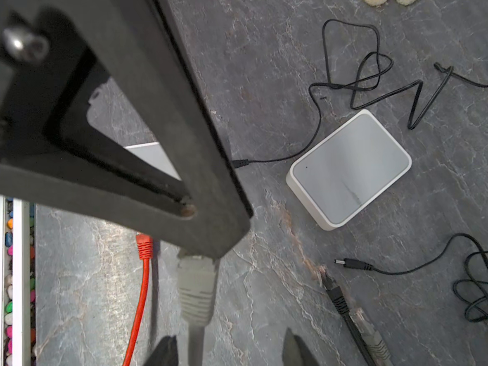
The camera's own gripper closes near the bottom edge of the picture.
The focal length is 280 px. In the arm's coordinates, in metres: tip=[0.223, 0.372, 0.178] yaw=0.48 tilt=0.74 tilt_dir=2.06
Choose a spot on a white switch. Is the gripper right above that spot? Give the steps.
White switch: pixel (350, 169)
Spot straight below the gripper: (227, 304)
Offset right in the image ≈ 0.116 m
Offset up in the image ≈ 0.113 m
Image right, in the arm's axes = (cos(yaw), sin(yaw)) = (cos(0.48), sin(0.48)) = (0.887, 0.462)
Image up, in the arm's axes = (-sin(yaw), cos(yaw)) = (-0.462, 0.887)
Move = offset right · image right + offset up · image up = 0.116 · (0.887, 0.462) + 0.113 · (-0.462, 0.887) = (0.051, 0.154) m
New position = tip + move = (0.223, 0.372) + (0.051, 0.154) = (0.274, 0.526) m
Length of the move = √(0.051² + 0.154²) = 0.162 m
Lined up (within 0.02 m)? 0.162 ≥ 0.02, so no
